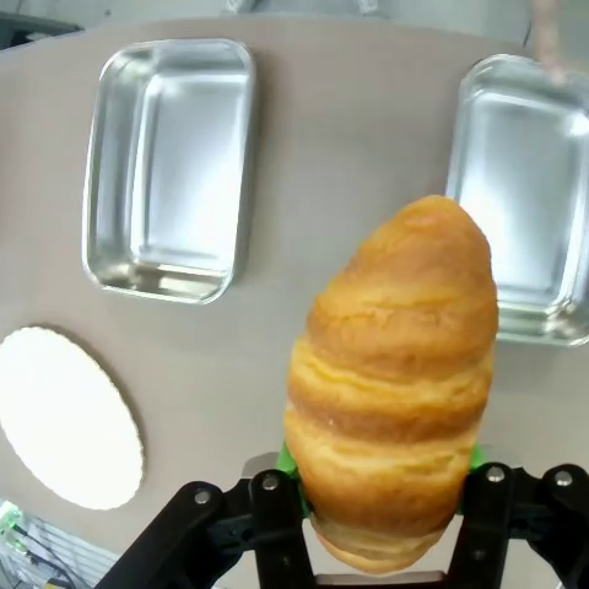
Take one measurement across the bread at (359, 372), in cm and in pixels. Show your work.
True size ~ 5.3 cm
Opposite edges: (291, 354), (484, 405)
Size in the image = sqrt((484 - 291)**2 + (405 - 354)**2) = 200 px
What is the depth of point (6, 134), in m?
0.33
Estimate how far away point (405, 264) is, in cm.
10.2
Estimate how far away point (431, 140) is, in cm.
31.1
